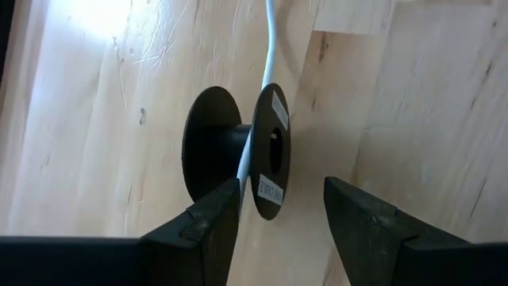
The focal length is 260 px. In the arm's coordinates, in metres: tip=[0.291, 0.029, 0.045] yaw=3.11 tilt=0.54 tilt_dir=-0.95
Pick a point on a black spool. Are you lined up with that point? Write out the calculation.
Black spool: at (270, 151)
Going straight down, the gripper lands at: (301, 182)
Error right in the picture ≈ -0.007 m
Error up in the picture ≈ 0.017 m
Picture right, in the arm's axes = (cos(yaw), sin(yaw)) = (cos(3.11), sin(3.11)) = (-1.000, 0.032)
Picture up, in the arm's axes = (-sin(yaw), cos(yaw)) = (-0.032, -1.000)
Move = error right · picture right + error up · picture up = -0.007 · (-1.000, 0.032) + 0.017 · (-0.032, -1.000) = (0.006, -0.017) m
Goal = tip + move = (0.291, 0.029) + (0.006, -0.017) = (0.297, 0.012) m
Length of the move = √(0.006² + (-0.017)²) = 0.018 m
Lined up (within 0.02 m)? 0.018 < 0.02, so yes
